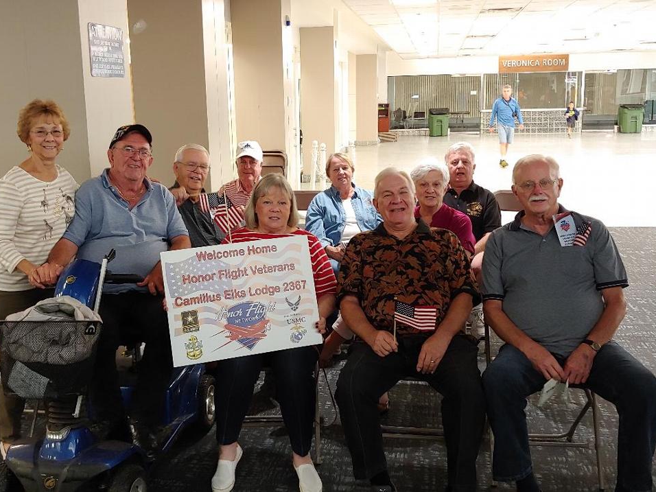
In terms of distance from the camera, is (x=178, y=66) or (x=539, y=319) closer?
(x=539, y=319)

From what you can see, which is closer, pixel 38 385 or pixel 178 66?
pixel 38 385

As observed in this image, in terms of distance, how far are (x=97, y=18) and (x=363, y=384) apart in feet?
8.90

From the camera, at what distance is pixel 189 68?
245 inches

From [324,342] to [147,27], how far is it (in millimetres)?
4587

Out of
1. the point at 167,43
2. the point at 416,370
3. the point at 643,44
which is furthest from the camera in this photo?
the point at 643,44

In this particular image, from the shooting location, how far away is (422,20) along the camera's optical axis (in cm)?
1477

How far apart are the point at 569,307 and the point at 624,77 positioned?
32.8 meters

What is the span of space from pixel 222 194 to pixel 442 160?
12.9 m

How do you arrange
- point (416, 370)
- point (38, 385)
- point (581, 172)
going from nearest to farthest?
point (38, 385)
point (416, 370)
point (581, 172)

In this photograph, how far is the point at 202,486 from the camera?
8.59 feet

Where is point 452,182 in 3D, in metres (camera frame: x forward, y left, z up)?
(3.99, -0.77, 0.39)

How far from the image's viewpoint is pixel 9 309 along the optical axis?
2.85m

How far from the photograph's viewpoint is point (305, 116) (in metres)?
15.5

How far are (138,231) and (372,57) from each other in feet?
75.9

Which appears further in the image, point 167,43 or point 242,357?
point 167,43

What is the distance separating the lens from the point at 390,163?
1674cm

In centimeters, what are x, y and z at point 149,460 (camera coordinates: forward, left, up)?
(244, 68, -82)

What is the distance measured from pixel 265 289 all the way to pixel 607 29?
62.3ft

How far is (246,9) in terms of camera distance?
9667 millimetres

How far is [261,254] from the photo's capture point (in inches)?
101

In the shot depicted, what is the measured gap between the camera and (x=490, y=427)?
270cm

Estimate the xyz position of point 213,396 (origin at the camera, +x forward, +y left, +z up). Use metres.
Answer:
(3.18, 0.57, -0.75)
